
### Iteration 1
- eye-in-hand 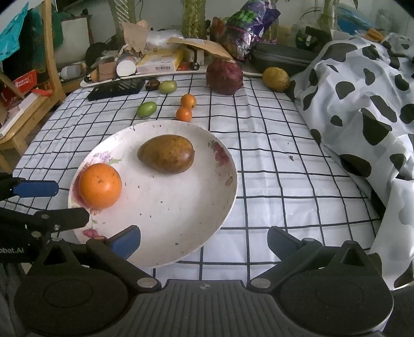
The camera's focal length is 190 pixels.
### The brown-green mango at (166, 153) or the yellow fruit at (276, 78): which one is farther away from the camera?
yellow fruit


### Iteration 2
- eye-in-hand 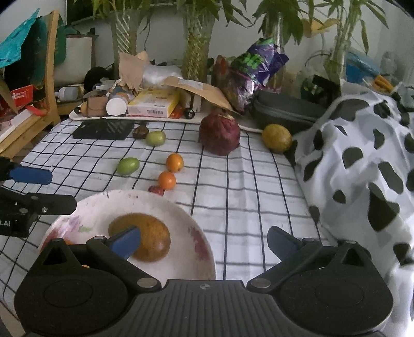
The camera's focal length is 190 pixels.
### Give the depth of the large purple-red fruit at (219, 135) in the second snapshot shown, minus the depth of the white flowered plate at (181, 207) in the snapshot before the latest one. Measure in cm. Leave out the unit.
10.2

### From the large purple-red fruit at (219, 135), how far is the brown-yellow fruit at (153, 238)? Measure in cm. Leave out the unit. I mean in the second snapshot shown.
20.4

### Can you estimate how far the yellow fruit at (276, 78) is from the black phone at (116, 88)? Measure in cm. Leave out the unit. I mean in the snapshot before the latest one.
36.7

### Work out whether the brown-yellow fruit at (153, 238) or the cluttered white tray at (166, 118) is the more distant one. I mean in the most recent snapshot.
cluttered white tray

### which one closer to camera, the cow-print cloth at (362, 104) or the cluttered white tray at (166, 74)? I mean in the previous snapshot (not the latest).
cow-print cloth

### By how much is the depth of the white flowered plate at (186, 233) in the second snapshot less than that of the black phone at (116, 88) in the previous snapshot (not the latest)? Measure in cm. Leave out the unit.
18.7

